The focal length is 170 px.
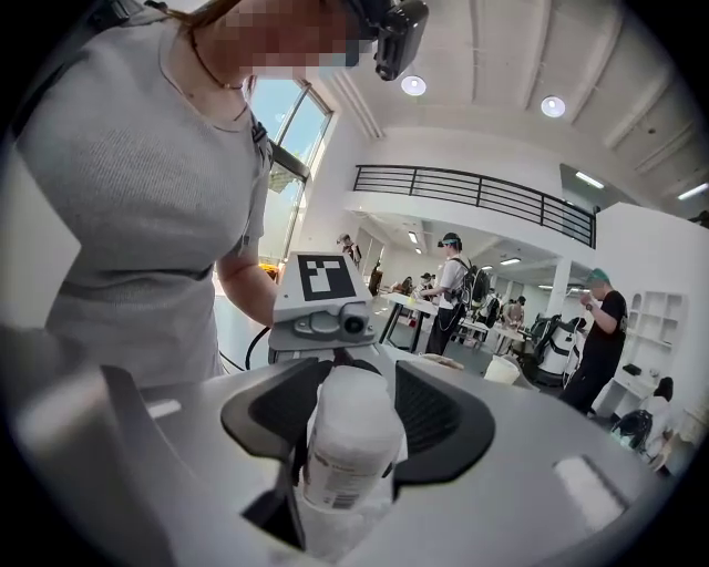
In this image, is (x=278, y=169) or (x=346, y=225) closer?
(x=278, y=169)

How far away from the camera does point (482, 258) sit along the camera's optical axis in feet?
16.709

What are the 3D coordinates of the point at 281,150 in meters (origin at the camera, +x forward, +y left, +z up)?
(2.372, 1.352, 2.250)

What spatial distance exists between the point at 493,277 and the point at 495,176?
4489mm

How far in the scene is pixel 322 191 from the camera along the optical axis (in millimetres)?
3311

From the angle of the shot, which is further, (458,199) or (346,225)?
(346,225)

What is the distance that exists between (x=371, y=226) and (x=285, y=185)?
3524mm

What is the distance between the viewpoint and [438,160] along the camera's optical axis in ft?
10.537

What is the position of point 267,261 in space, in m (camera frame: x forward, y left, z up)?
(3.002, 1.768, 0.304)

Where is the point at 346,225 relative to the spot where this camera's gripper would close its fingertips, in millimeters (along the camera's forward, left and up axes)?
(4335, 333, 1482)

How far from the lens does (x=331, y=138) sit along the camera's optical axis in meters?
2.968

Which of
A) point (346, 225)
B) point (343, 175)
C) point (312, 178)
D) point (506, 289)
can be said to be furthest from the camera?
point (506, 289)

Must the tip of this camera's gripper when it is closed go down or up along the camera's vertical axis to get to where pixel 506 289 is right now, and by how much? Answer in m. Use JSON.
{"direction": "down", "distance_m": 0.435}

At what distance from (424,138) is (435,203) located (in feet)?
6.266

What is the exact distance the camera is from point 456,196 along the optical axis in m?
3.110

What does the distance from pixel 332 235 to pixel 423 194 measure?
235.7 cm

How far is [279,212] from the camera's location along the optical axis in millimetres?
2917

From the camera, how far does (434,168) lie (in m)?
3.205

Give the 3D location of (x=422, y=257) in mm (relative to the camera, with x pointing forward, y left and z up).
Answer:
(6939, -2765, 870)

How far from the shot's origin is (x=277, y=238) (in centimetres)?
306.9

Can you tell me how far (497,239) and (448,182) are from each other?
1.680 metres

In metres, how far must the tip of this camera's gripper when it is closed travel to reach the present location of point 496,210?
4.094

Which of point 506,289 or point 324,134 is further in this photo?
point 506,289

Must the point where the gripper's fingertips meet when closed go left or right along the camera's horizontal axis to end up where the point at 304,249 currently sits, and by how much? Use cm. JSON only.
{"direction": "left", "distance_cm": 113.2}

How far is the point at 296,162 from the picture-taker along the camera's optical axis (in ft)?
8.968

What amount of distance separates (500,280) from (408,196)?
5.434m

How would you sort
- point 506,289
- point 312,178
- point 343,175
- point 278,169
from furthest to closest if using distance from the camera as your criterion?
1. point 506,289
2. point 343,175
3. point 312,178
4. point 278,169
